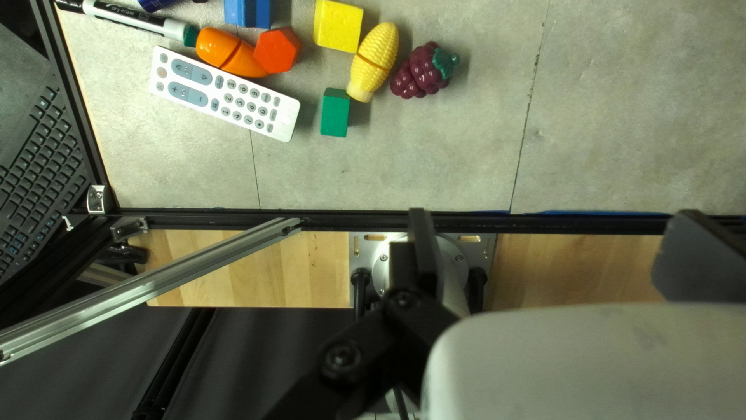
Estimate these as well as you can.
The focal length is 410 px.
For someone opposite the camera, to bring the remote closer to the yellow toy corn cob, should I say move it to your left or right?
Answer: left
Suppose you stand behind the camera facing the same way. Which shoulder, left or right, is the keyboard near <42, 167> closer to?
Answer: left
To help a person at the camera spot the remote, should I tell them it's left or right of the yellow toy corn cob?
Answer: left
